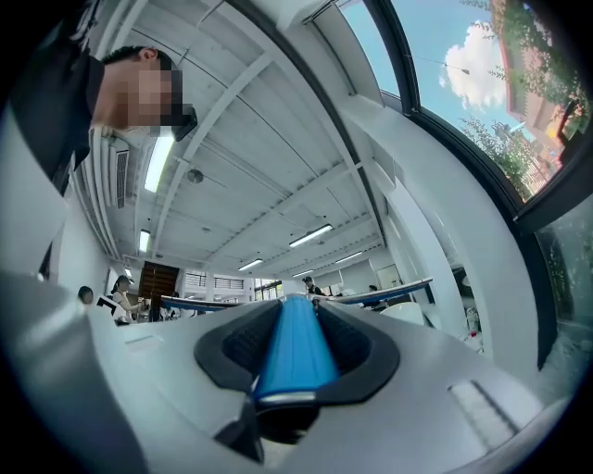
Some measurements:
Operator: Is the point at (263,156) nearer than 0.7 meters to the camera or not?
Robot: No.
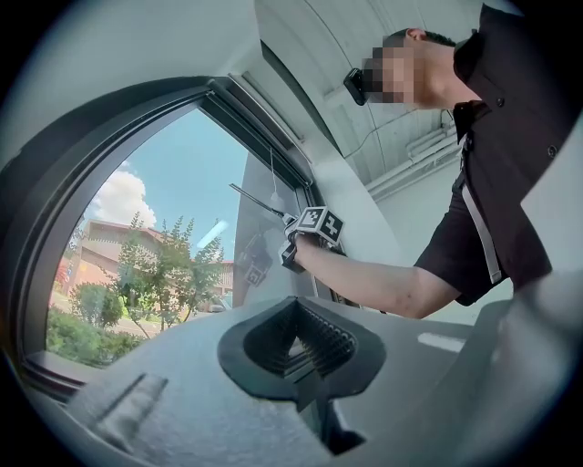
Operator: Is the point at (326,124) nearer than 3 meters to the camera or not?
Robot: Yes.
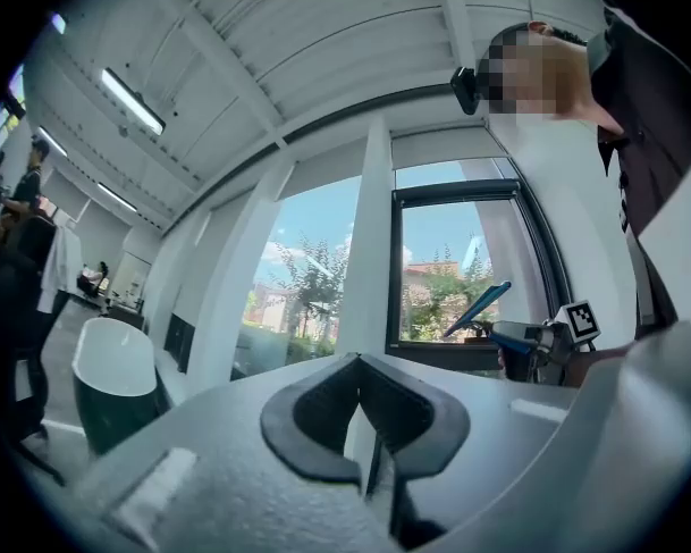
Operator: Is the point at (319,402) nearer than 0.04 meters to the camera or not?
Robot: No.
